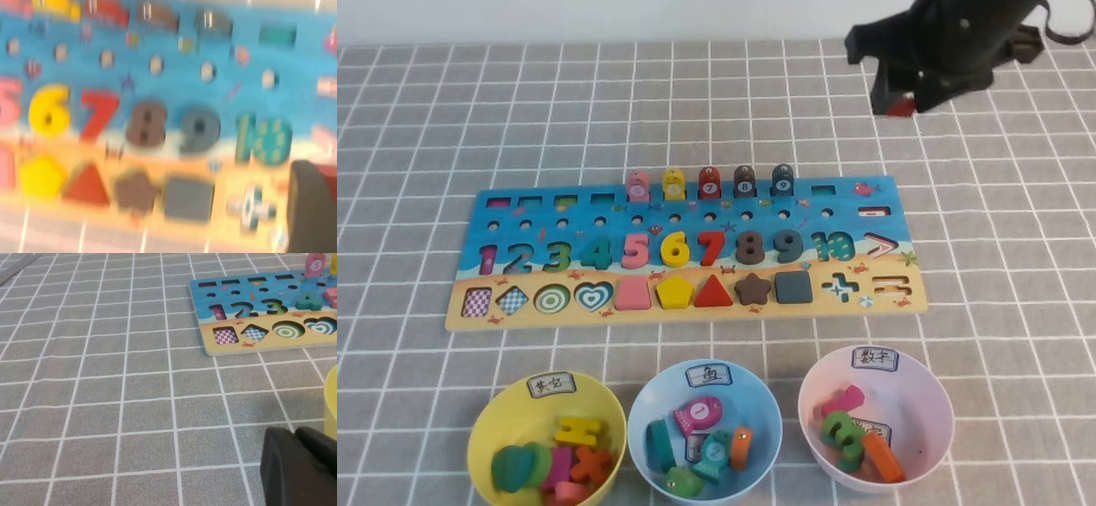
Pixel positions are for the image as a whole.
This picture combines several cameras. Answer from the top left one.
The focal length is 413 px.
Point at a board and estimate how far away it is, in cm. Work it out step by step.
Position in the image: (233, 100)
Endpoints: (174, 237), (199, 2)
Size in pixels = √((199 - 174)² + (237 - 2)²) = 236 px
Actual size ≈ 17.9 cm
Distance = focal length × actual size / size in pixels = 413 × 17.9 / 236 = 31.3 cm
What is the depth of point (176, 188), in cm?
31.2
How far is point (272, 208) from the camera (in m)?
0.302
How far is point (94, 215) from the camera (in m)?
0.327
